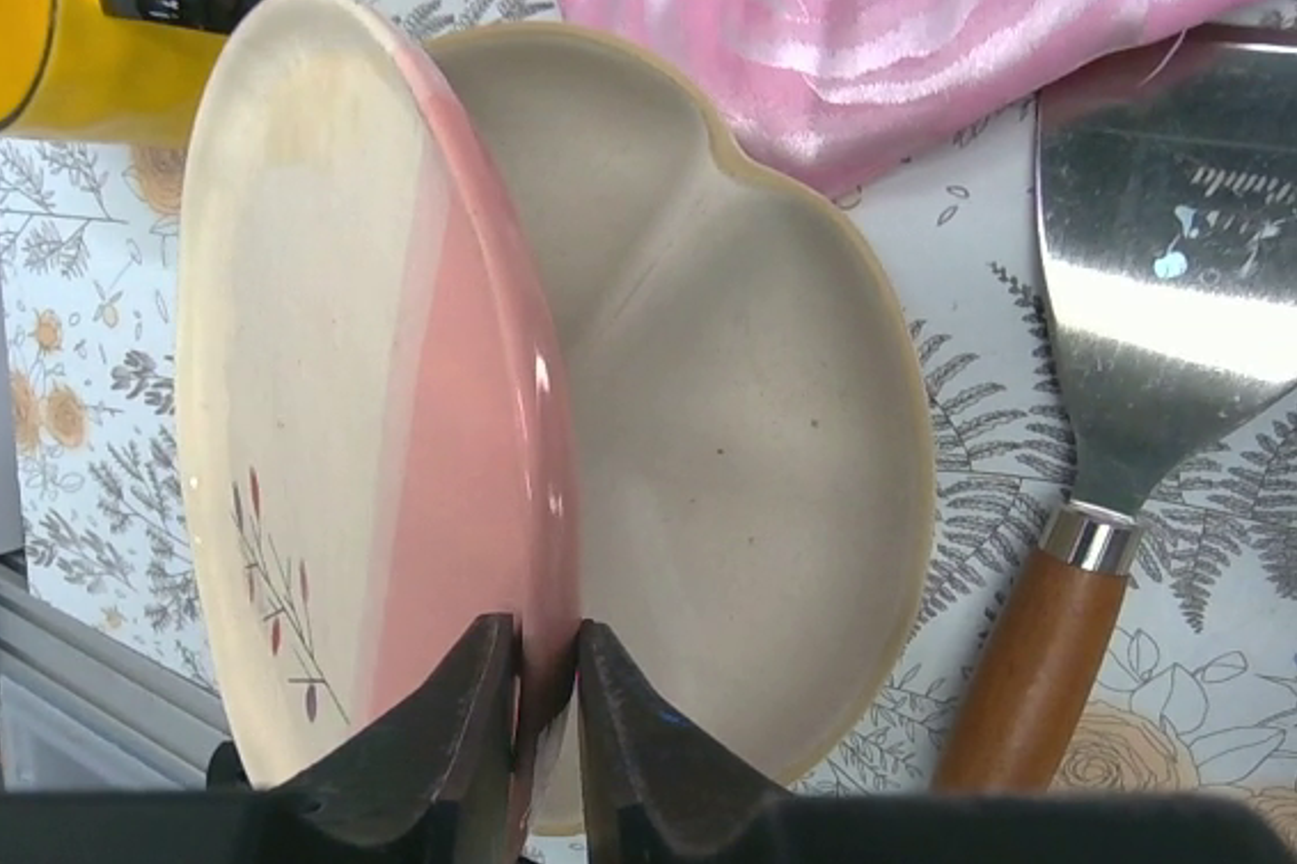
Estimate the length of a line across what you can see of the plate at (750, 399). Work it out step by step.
Physical size ≈ 17.5 cm
Opposite edges: (628, 43), (825, 750)
Size in pixels = √((825 − 628)² + (750 − 43)²) = 734 px
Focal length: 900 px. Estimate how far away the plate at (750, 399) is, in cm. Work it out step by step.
Depth = focal length × physical size ÷ size in pixels = 900 × 17.5 ÷ 734 = 21.5 cm
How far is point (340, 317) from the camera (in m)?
0.183
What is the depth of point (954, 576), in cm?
23.1
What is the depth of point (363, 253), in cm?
17.2
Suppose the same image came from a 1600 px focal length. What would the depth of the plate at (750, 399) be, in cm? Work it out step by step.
Depth = focal length × physical size ÷ size in pixels = 1600 × 17.5 ÷ 734 = 38.1 cm
